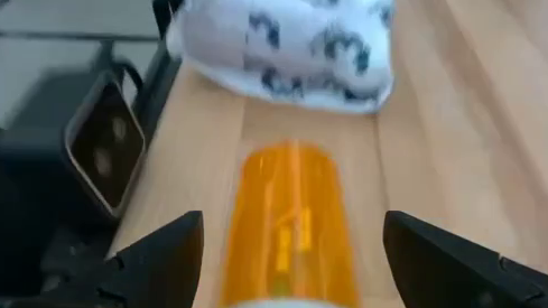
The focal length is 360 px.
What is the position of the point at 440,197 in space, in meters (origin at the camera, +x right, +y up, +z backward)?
(0.072, -0.019, -0.160)

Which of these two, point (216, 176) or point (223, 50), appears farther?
point (223, 50)

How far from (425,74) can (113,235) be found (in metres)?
0.19

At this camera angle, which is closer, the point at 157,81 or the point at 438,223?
the point at 438,223

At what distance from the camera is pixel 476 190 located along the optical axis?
0.532ft

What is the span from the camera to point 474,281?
67 millimetres

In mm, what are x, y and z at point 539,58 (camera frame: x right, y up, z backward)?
(164, 59, -232)

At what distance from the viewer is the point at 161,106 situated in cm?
20.2

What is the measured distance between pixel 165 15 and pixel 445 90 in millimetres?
213

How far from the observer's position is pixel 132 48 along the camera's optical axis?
158.4cm

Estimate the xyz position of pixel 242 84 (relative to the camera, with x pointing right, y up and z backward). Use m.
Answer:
(-0.018, 0.039, -0.207)

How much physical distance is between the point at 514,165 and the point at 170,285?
16.7 centimetres

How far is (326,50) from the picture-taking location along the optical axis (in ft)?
0.61

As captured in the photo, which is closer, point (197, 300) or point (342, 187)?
point (197, 300)

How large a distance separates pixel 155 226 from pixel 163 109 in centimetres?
7.7

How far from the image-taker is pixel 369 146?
0.18 metres

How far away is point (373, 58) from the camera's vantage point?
184mm

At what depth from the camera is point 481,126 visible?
19.0 centimetres

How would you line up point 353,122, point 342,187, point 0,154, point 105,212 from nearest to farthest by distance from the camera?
point 0,154 → point 105,212 → point 342,187 → point 353,122

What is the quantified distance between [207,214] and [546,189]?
0.486 feet

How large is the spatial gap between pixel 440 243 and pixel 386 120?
0.12 meters

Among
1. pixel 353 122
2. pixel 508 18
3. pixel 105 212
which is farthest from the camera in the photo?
pixel 508 18

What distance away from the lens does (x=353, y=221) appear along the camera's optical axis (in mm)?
151
